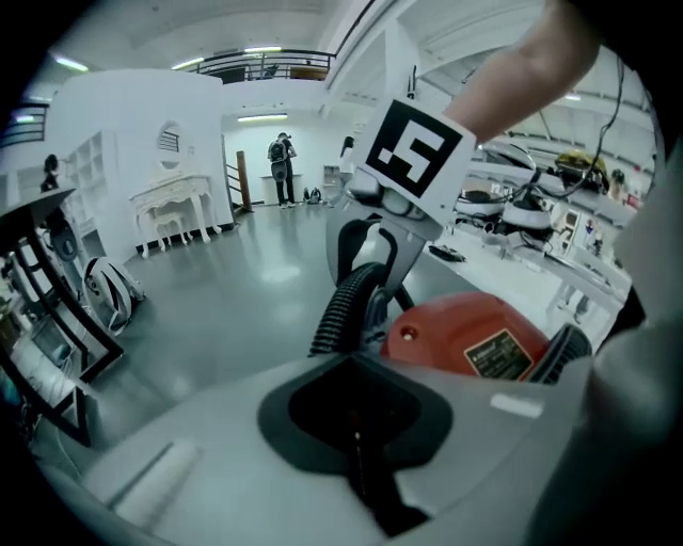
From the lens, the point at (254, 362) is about forty-nine centimetres away.
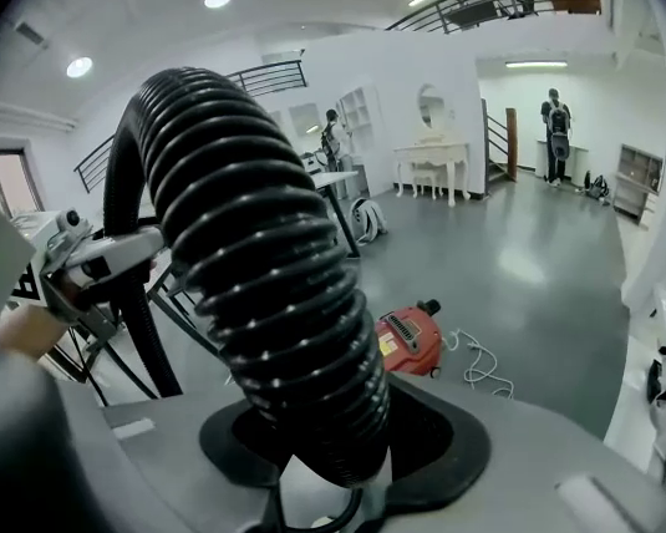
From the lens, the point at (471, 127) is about one hundred seventy-one centimetres away.
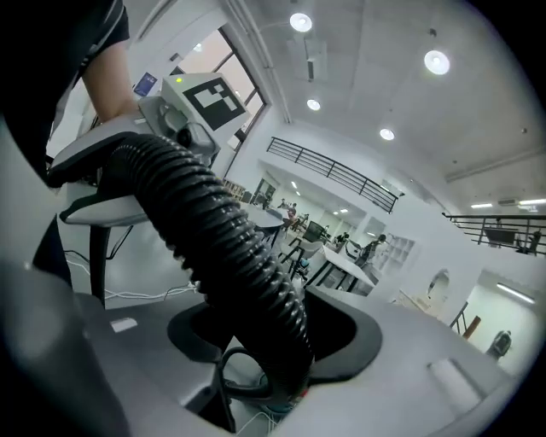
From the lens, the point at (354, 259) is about three hundred eighty-two centimetres away.
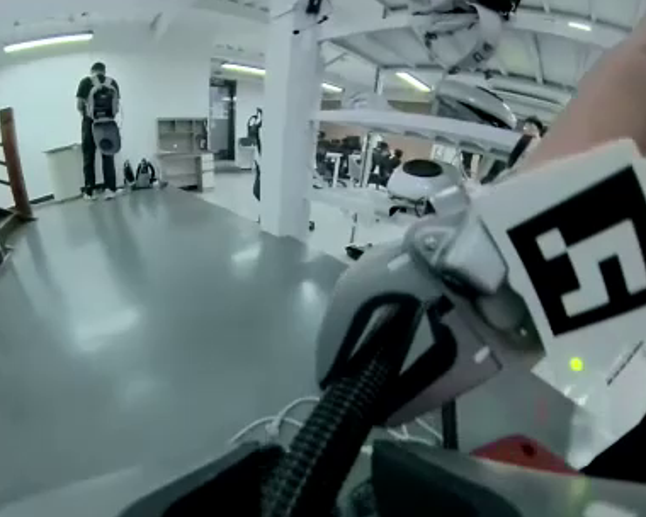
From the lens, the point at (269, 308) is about ninety-five centimetres away.
